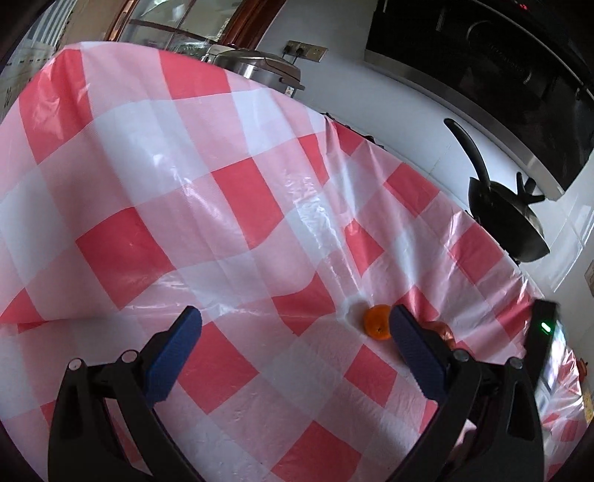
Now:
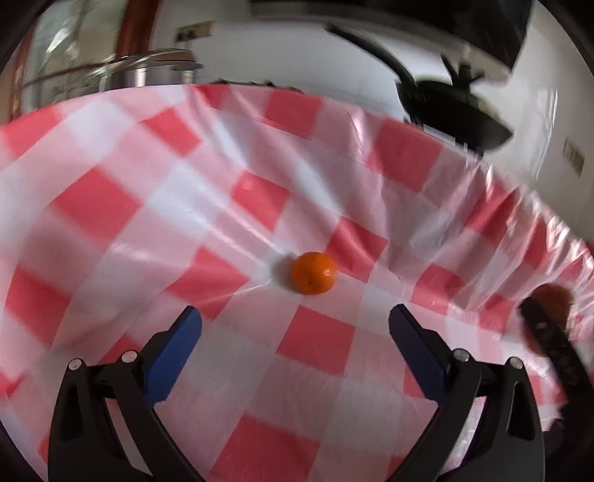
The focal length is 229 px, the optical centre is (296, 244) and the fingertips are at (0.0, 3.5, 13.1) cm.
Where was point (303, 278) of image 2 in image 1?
[376, 324]
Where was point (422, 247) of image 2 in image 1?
[460, 326]
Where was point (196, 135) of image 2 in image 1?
[326, 170]
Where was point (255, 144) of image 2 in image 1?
[371, 200]
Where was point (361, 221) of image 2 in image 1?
[427, 294]
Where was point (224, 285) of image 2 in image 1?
[315, 310]
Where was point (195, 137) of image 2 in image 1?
[325, 171]
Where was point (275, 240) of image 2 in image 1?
[361, 285]
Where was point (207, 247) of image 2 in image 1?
[319, 274]
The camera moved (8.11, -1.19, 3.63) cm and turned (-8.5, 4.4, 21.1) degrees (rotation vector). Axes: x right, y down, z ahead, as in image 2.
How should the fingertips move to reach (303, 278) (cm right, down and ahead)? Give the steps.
Match in image 1: (376, 324)
Lens distortion: too large to triangulate
Depth ≈ 20.7 cm
Right of the camera = (x − centre x) × depth / focal length = (303 − 296) × 20.7 / 229 = 0.6 cm
Down from the camera = (y − centre y) × depth / focal length = (278 − 244) × 20.7 / 229 = 3.1 cm
Offset = (right, down, depth) − fingertips = (0.6, 3.1, 20.7) − (0.0, 3.5, 13.1) = (0.6, -0.4, 7.6) cm
Between the fingers? no
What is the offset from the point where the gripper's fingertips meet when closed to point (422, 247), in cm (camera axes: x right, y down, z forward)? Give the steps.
Match in image 1: (460, 326)
Lens distortion: too large to triangulate
Depth ≈ 21.0 cm
Right of the camera ≈ 13.0 cm
Down from the camera ≈ 0.3 cm
Offset = (right, down, depth) − fingertips = (13.0, 0.3, 21.0) − (0.0, 3.5, 13.1) = (13.0, -3.2, 7.9) cm
Between the fingers? no
